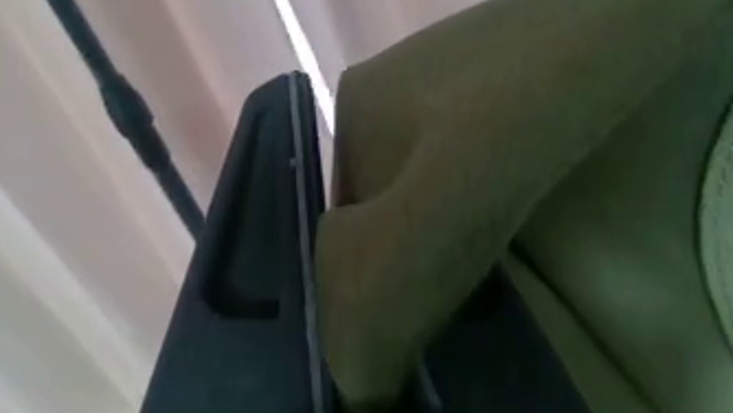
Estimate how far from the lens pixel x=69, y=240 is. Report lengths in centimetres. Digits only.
89.2
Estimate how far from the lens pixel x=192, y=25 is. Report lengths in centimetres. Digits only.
75.7
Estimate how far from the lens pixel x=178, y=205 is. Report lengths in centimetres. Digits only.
67.2
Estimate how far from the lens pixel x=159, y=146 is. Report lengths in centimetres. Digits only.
61.8
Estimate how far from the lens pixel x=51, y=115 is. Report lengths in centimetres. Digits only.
79.1
